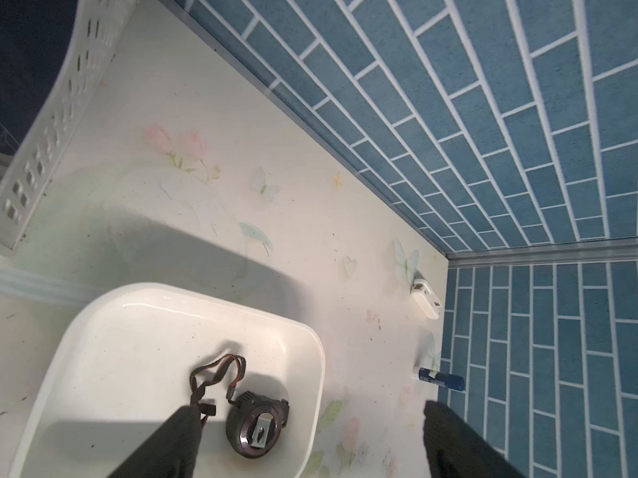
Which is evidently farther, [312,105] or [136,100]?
[312,105]

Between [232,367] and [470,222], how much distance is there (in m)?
0.566

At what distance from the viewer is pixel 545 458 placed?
20.30 inches

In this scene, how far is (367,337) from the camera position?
1.584ft

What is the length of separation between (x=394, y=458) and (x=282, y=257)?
455 millimetres

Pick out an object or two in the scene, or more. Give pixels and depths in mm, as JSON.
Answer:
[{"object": "black tape measure", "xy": [258, 426], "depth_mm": 281}]

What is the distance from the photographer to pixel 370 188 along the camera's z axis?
54.3cm

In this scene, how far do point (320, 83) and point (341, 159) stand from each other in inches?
5.48

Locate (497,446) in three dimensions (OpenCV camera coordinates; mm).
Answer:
(387, 422, 567)

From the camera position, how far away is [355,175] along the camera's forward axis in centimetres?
52.0

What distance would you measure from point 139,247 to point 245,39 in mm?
266

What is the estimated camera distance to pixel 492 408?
0.602 meters

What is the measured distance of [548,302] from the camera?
0.618m

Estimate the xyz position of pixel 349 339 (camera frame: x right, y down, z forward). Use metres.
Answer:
(0.050, 0.161, 0.449)

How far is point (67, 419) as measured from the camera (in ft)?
0.666

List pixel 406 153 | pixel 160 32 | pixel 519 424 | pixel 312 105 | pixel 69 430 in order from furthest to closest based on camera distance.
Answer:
pixel 519 424 > pixel 406 153 > pixel 312 105 > pixel 160 32 > pixel 69 430

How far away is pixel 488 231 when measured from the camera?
63.2cm
